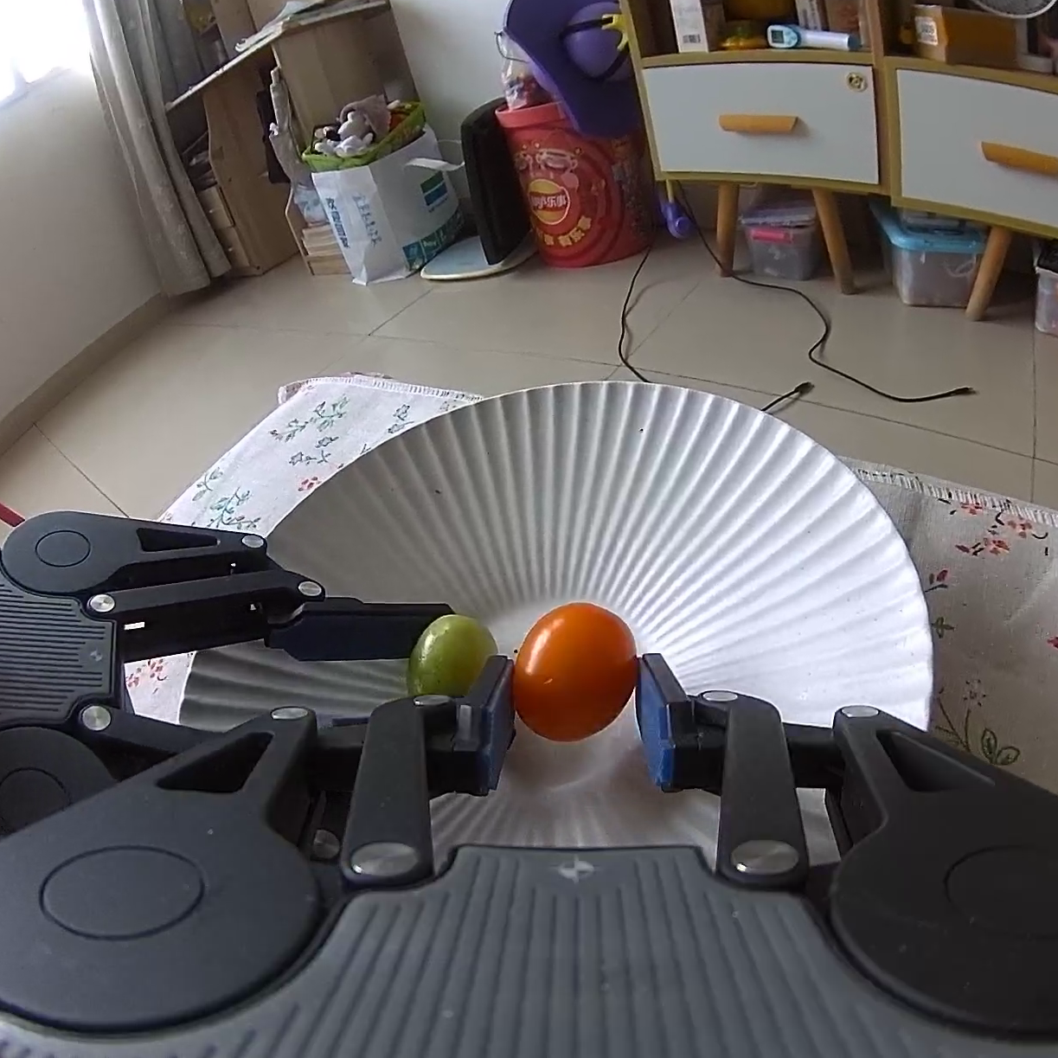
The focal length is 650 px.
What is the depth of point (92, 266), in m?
1.56
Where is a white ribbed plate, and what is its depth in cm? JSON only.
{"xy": [744, 555], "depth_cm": 18.2}
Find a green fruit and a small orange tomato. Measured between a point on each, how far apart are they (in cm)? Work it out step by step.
Green fruit: at (456, 645), depth ≈ 17.1 cm
Small orange tomato: at (576, 661), depth ≈ 14.1 cm
Gap across the image ≈ 3.3 cm
Depth gap = 17.1 - 14.1 = 3.0 cm
Distance = sqrt(gap across the image^2 + depth gap^2) = sqrt(3.3^2 + 3.0^2) = 4.5 cm
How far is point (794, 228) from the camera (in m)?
0.92
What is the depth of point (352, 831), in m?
0.06
